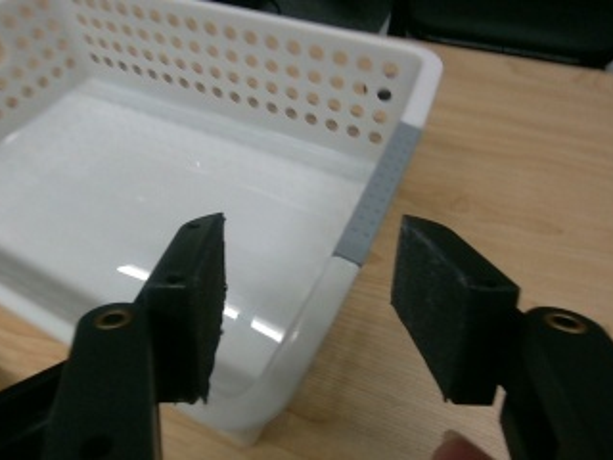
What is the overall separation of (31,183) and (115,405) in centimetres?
28.2

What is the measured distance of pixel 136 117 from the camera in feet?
1.033

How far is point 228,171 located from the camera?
0.921 ft

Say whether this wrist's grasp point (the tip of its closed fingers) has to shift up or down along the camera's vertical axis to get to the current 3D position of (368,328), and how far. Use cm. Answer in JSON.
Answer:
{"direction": "down", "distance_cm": 4.4}

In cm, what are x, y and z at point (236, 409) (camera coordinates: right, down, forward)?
(-2.0, 5.1, 11.8)

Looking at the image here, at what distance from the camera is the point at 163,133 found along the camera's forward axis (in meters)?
0.304

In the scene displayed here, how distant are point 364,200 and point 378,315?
0.270ft

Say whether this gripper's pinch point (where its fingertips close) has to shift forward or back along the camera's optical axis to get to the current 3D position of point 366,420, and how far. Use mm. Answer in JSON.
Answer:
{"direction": "forward", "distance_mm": 78}

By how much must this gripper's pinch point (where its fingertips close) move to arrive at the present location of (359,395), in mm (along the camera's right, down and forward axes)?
(26, 71, 85)

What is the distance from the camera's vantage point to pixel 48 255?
0.235 metres

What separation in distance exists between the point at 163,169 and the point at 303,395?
6.95 inches

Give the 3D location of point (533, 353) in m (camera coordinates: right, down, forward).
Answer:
(0.035, 0.019, 0.068)

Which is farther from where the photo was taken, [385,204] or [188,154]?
[188,154]

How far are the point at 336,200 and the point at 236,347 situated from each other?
11.3 cm

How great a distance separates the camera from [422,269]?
9.1 centimetres

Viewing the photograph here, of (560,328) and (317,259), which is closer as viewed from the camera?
(560,328)

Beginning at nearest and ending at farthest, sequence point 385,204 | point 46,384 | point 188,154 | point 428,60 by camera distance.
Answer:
point 46,384 → point 385,204 → point 428,60 → point 188,154

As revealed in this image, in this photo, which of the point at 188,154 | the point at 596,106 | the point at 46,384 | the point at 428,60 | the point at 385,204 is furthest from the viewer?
the point at 596,106

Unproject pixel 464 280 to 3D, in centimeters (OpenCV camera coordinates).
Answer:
(2.8, 0.9, 7.6)

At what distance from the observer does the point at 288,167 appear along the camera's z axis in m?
0.284

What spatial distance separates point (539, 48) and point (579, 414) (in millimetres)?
891

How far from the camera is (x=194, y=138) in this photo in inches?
11.84

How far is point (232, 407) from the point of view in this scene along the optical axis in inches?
4.65

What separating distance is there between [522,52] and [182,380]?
90.3 cm

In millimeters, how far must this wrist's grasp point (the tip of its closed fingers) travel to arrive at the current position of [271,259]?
128

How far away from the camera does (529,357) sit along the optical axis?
0.069 meters

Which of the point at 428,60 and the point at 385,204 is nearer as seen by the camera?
the point at 385,204
